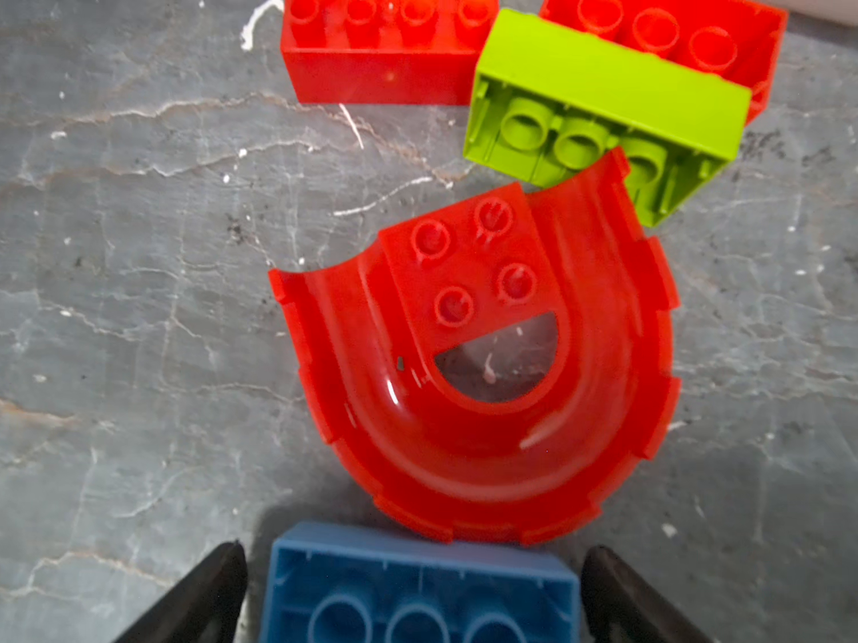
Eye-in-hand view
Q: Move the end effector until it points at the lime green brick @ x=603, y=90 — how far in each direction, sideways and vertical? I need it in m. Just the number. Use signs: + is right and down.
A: [+0.047, -0.097]
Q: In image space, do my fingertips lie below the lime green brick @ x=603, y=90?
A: yes
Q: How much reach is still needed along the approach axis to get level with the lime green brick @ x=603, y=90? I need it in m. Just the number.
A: 0.046
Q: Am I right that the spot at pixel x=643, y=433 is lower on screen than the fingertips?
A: no
